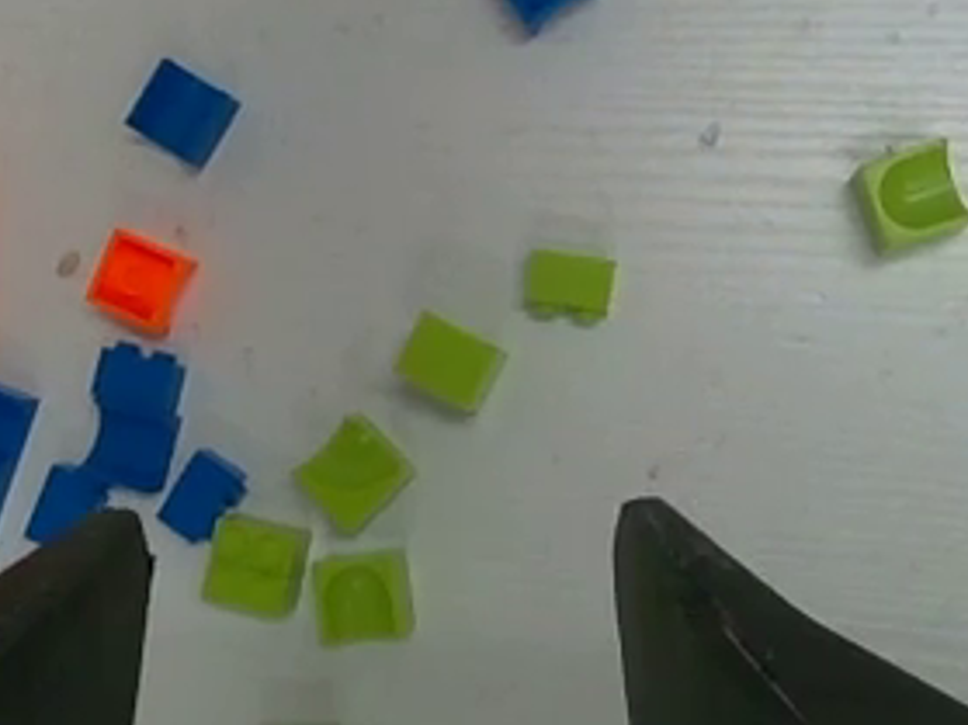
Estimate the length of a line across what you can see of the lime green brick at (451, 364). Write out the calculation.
Physical size ≈ 1.7 cm
Opposite edges: (405, 341), (489, 383)
Apparent size = √((489 − 405)² + (383 − 341)²) = 94 px
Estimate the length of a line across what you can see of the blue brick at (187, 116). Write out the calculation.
Physical size ≈ 1.7 cm
Opposite edges: (146, 91), (220, 136)
Apparent size = √((220 − 146)² + (136 − 91)²) = 87 px
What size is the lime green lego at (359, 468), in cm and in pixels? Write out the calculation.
Physical size ≈ 1.7 cm
Opposite edges: (319, 509), (386, 442)
Apparent size = √((386 − 319)² + (509 − 442)²) = 95 px
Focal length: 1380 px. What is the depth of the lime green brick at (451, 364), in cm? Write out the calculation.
Depth = focal length × physical size ÷ apparent size = 1380 × 1.7 ÷ 94 = 25.0 cm
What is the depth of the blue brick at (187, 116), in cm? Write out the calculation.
Depth = focal length × physical size ÷ apparent size = 1380 × 1.7 ÷ 87 = 27.0 cm
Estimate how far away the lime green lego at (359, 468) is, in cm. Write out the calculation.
Depth = focal length × physical size ÷ apparent size = 1380 × 1.7 ÷ 95 = 24.7 cm
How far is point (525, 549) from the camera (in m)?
0.261
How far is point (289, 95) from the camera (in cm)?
27.2
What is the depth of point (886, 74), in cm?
25.4
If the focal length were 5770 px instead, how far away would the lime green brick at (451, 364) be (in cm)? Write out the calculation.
Depth = focal length × physical size ÷ apparent size = 5770 × 1.7 ÷ 94 = 104.4 cm
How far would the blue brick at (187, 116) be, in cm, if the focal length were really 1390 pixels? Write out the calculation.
Depth = focal length × physical size ÷ apparent size = 1390 × 1.7 ÷ 87 = 27.2 cm
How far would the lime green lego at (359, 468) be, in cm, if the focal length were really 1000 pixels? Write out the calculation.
Depth = focal length × physical size ÷ apparent size = 1000 × 1.7 ÷ 95 = 17.9 cm
